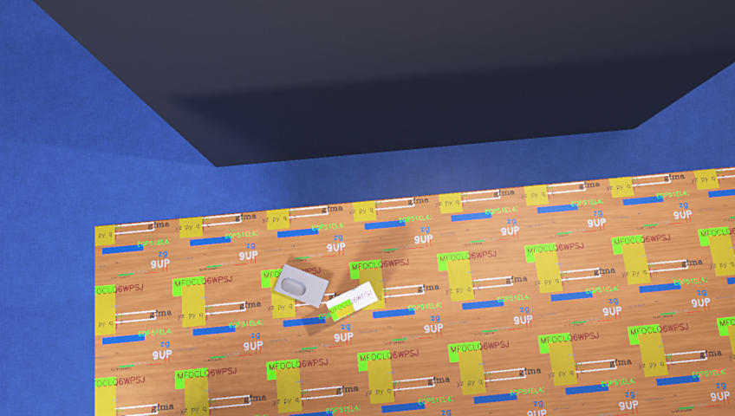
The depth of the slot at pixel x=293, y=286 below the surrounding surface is 1 cm.
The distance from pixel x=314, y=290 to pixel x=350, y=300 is 10 cm.
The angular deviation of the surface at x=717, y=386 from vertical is 90 degrees.
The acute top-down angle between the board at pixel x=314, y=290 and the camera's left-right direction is 21 degrees.
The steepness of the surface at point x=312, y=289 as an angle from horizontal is 0 degrees.
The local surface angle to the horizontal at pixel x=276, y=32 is 90 degrees.
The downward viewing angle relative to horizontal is 79 degrees.
